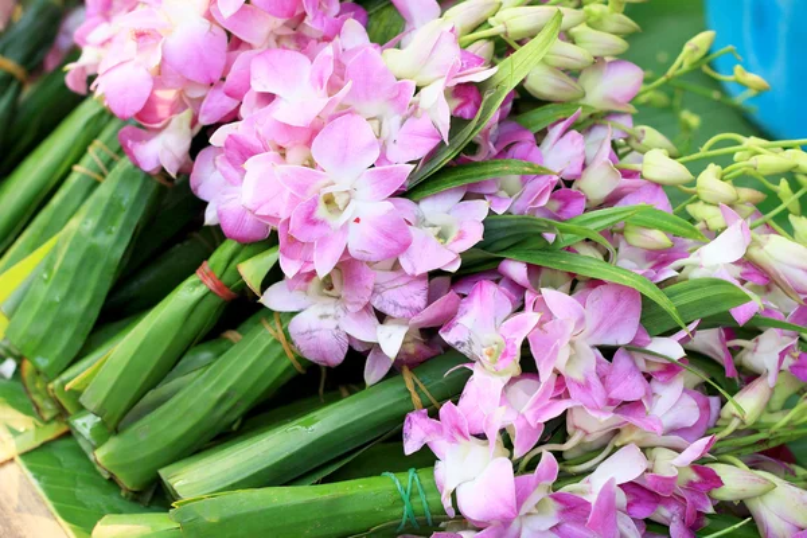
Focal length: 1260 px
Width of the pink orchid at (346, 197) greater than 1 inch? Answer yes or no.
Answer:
Yes
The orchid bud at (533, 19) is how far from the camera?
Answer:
23.8 inches
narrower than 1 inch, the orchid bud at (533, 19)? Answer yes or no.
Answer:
Yes
